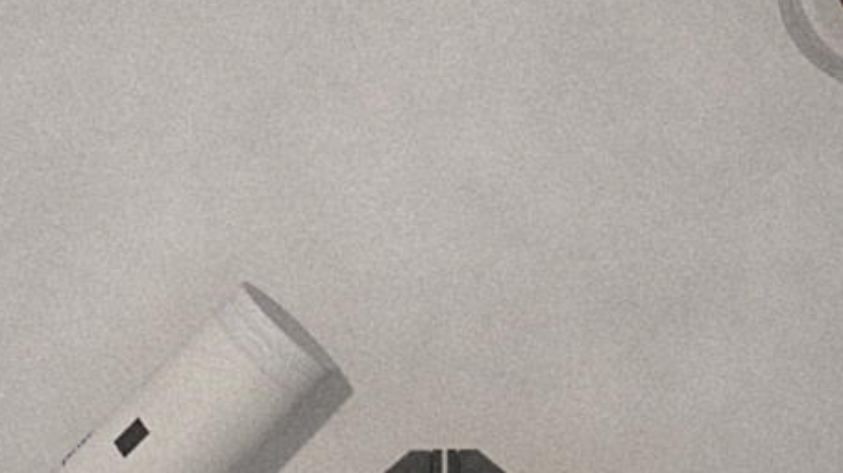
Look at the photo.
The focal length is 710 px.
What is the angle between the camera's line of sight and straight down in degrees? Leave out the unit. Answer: 5
